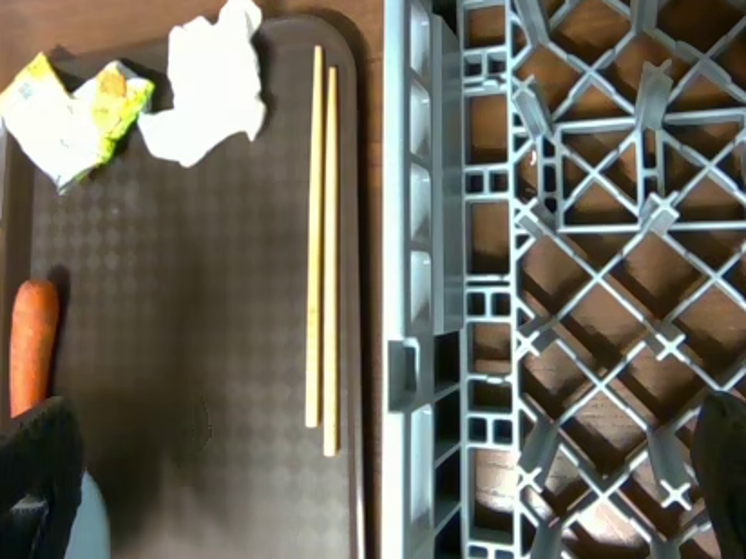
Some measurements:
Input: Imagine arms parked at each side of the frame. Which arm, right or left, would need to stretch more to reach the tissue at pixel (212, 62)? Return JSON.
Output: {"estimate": "right"}
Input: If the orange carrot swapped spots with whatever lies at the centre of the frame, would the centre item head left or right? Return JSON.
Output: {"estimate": "left"}
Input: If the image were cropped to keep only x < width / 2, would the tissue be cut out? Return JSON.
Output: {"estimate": "no"}
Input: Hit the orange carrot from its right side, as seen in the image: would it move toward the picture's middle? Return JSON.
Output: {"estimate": "no"}
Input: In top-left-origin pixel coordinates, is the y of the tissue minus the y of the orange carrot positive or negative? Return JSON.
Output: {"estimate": "negative"}
